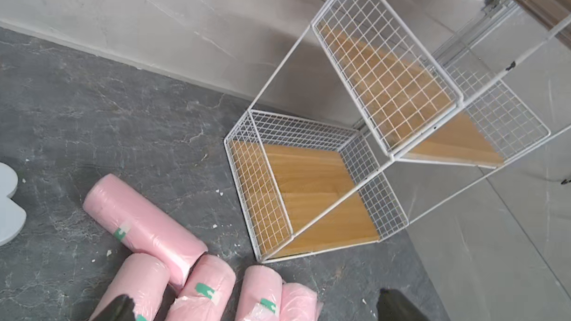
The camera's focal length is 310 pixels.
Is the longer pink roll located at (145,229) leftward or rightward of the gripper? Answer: Left
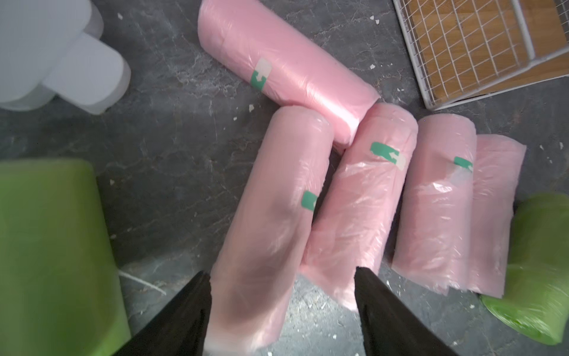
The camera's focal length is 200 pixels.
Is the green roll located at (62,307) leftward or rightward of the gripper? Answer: Left
